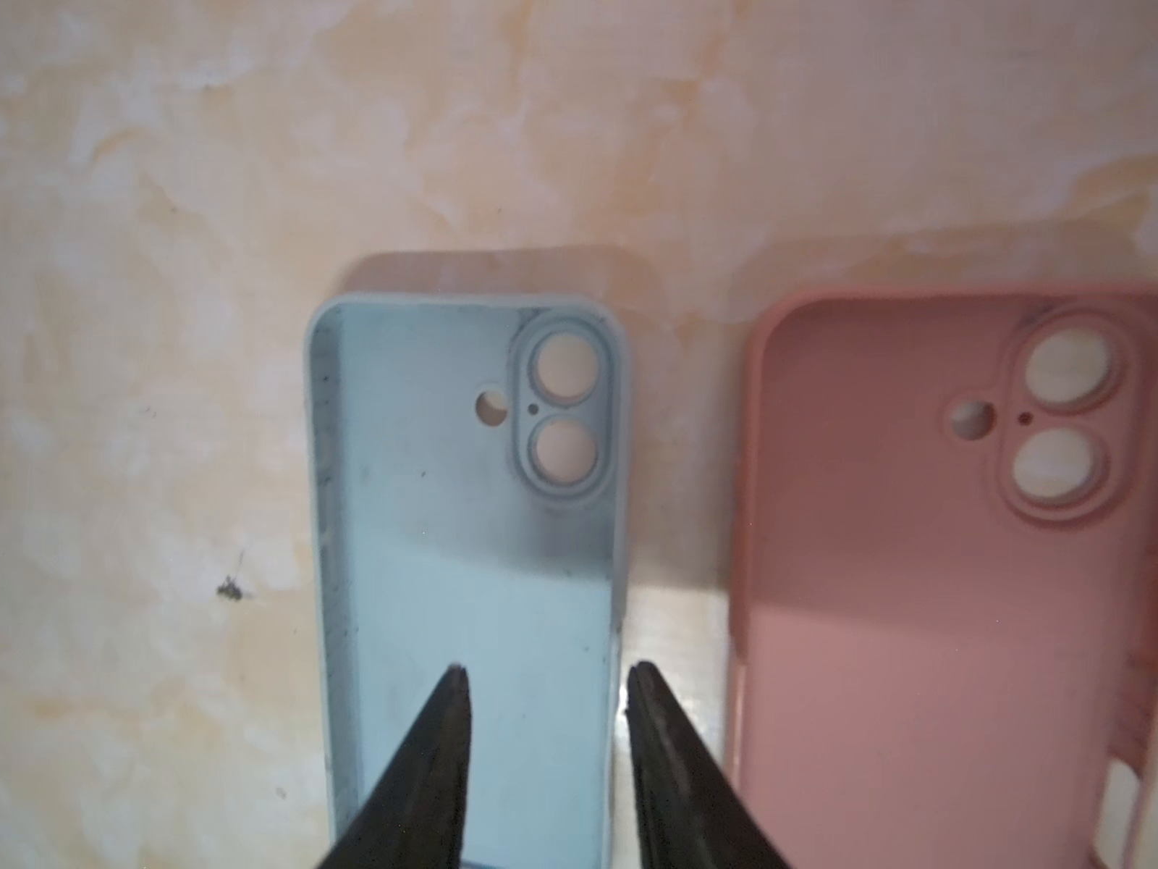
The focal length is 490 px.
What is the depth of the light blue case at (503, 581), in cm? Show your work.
Real span: about 7.7 cm
Edges: (317, 580), (626, 583)
Span in pixels = sqrt((626 - 317)^2 + (583 - 580)^2) = 309 px
Distance = focal length * real span / span in pixels = 490 * 7.7 / 309 = 12.2 cm
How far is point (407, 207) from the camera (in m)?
0.109
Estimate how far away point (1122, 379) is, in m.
0.087
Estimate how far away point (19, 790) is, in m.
0.163
